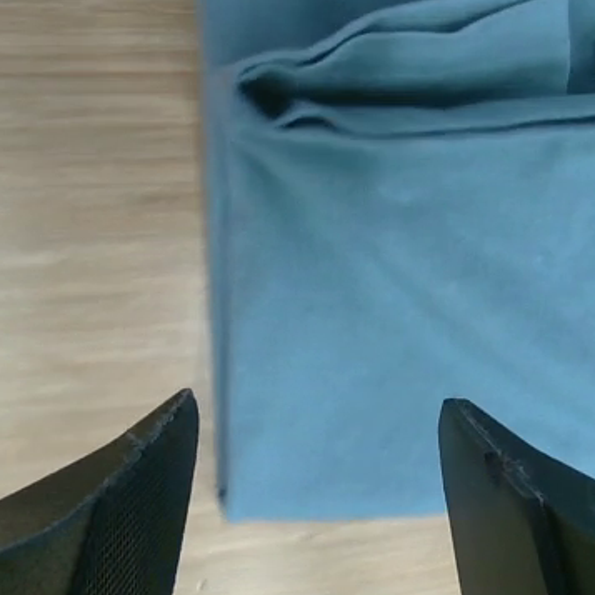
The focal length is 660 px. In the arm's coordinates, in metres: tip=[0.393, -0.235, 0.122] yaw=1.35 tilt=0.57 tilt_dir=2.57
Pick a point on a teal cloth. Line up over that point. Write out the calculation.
Teal cloth: at (534, 165)
Where the gripper would land: (271, 290)
Offset right in the picture ≈ 0.090 m
Offset up in the picture ≈ 0.042 m
Picture right, in the arm's axes = (cos(yaw), sin(yaw)) = (cos(1.35), sin(1.35)) = (0.219, 0.976)
Picture up, in the arm's axes = (-sin(yaw), cos(yaw)) = (-0.976, 0.219)
Move = offset right × picture right + offset up × picture up = 0.090 × (0.219, 0.976) + 0.042 × (-0.976, 0.219) = (-0.021, 0.097) m
Goal = tip + move = (0.393, -0.235) + (-0.021, 0.097) = (0.372, -0.138) m
Length of the move = √((-0.021)² + 0.097²) = 0.099 m
Lined up already (within 0.02 m)? 0.099 ≥ 0.02, so no
